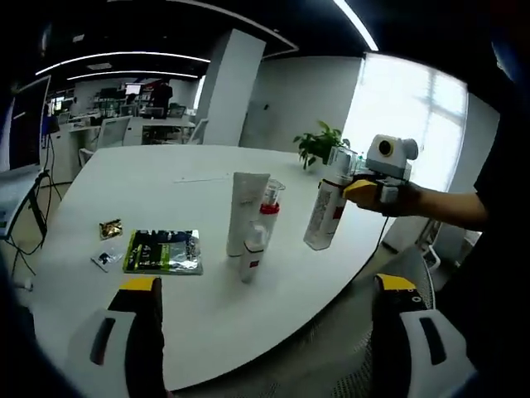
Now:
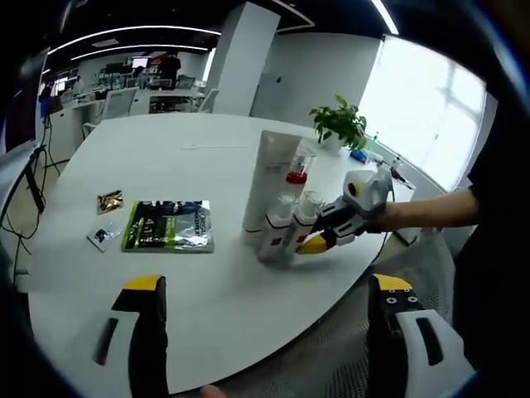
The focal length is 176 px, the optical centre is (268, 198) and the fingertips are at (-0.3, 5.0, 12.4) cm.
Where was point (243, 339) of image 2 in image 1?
[229, 346]
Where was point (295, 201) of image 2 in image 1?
[268, 229]
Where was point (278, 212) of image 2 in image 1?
[253, 239]
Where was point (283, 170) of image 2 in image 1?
[256, 203]
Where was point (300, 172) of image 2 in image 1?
[272, 203]
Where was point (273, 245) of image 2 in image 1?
[252, 266]
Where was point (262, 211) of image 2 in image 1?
[240, 239]
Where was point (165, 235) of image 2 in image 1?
[161, 259]
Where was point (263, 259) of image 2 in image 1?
[245, 279]
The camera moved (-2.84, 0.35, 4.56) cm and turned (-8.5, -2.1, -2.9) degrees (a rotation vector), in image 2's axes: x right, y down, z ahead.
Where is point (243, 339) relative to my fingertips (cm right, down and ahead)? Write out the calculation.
Match in image 1: (229, 346)
Lens distortion: too large to triangulate
Depth ≈ 16.3 cm
Right of the camera ≈ -3.0 cm
Down from the camera ≈ 17.3 cm
From the fingertips = (right, down, depth) - fingertips = (-3.0, 17.3, 16.3) - (-0.3, 5.0, 12.4) = (-2.7, 12.3, 3.9) cm
Between the fingers? no
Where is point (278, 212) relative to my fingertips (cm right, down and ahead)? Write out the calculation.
Match in image 1: (253, 239)
Lens distortion: small
With the camera's turn undone = (253, 239) rotated by (8.5, 2.1, 2.9) degrees = (258, 212)
Disparity in x = 258 - 278 = -20 px
Pixels from centre = 258 - 268 = -10 px
Depth = (focal length × move right - pixels from centre × move ahead) / disparity = (176 × (-2.84) - (-10) × 4.56) / (-20) = (-499.84 - (-45.6)) / (-20) = -454.24 / (-20) = 22.7 cm
Right of the camera = (x - centre x) × depth / focal length = (278 - 268) × 22.7 / 176 = 1.3 cm
Down from the camera = (y - centre y) × depth / focal length = (212 - 198) × 22.7 / 176 = 1.8 cm
From the fingertips = (right, down, depth) - fingertips = (1.3, 1.8, 22.7) - (-0.3, 5.0, 12.4) = (1.6, -3.2, 10.3) cm
Between the fingers? no
